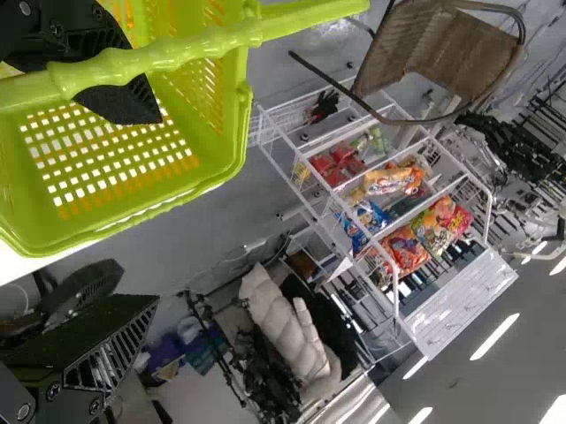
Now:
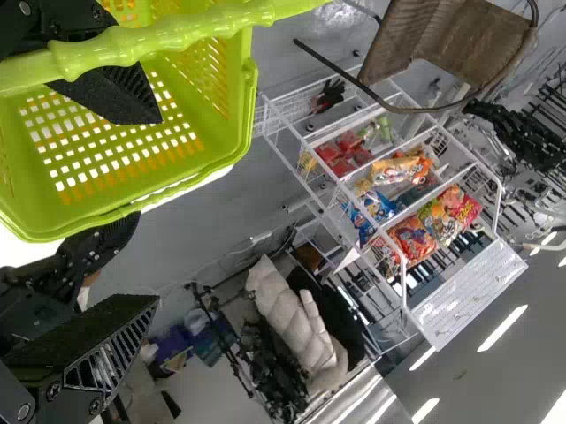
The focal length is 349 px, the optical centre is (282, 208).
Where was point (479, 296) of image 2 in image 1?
[470, 305]
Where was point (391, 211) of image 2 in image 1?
[384, 221]
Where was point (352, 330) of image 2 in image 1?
[345, 338]
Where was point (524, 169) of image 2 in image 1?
[515, 179]
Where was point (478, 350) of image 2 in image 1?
[471, 359]
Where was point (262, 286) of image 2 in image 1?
[255, 294]
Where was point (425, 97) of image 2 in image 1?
[418, 108]
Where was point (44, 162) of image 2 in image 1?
[43, 177]
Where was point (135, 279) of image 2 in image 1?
[128, 287]
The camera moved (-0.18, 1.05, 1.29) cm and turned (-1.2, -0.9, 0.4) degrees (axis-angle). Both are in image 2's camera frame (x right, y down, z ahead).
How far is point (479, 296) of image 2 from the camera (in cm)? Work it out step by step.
In image 1: (470, 305)
Lens distortion: small
With the camera's turn undone = (470, 305) rotated by (1.2, 0.9, -0.4) degrees = (477, 297)
Disparity in x = 477 - 479 = -2 px, too small to triangulate
Depth by eye: about 161.5 cm
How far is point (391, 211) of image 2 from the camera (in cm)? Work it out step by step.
In image 1: (384, 221)
Lens distortion: small
With the camera's turn undone = (384, 221) rotated by (1.2, 0.9, -0.4) degrees = (390, 213)
Disparity in y = 213 - 211 = 2 px, too small to triangulate
Depth by eye: about 171.6 cm
